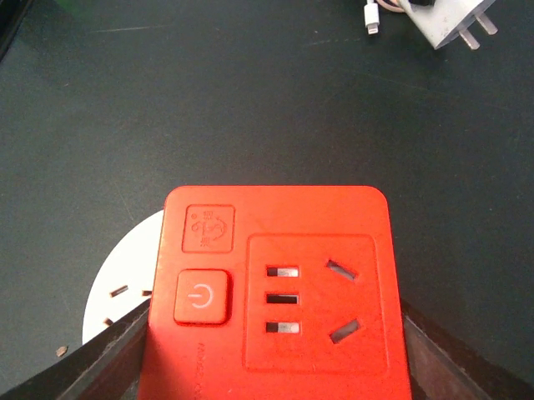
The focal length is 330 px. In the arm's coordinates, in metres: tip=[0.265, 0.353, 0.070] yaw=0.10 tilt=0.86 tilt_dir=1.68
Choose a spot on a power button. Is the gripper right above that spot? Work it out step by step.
Power button: at (203, 287)
Where the gripper would land: (273, 314)
Offset right in the image: about -0.016 m
Offset up in the image: about 0.004 m
Image right, in the arm's axes = (cos(yaw), sin(yaw)) = (cos(0.10), sin(0.10)) = (0.995, 0.100)
Image up, in the arm's axes = (-sin(yaw), cos(yaw)) = (-0.100, 0.995)
Move = offset right * image right + offset up * image up = -0.016 * (0.995, 0.100) + 0.004 * (-0.100, 0.995) = (-0.016, 0.002) m
New position = tip + move = (0.265, 0.353) + (-0.016, 0.002) = (0.249, 0.355) m
Distance to move = sqrt((-0.016)^2 + 0.002^2) = 0.016 m
Lined up (within 0.02 m)? 0.016 < 0.02, so yes
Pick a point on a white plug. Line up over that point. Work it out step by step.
White plug: at (445, 21)
Where the gripper would land: (273, 314)
Offset right in the image: about 0.101 m
Offset up in the image: about 0.161 m
Image right, in the arm's axes = (cos(yaw), sin(yaw)) = (cos(0.10), sin(0.10)) = (0.995, 0.100)
Image up, in the arm's axes = (-sin(yaw), cos(yaw)) = (-0.100, 0.995)
Move = offset right * image right + offset up * image up = 0.101 * (0.995, 0.100) + 0.161 * (-0.100, 0.995) = (0.084, 0.170) m
New position = tip + move = (0.265, 0.353) + (0.084, 0.170) = (0.349, 0.523) m
Distance to move = sqrt(0.084^2 + 0.170^2) = 0.190 m
Lined up to begin with (within 0.02 m)? 0.190 >= 0.02, so no
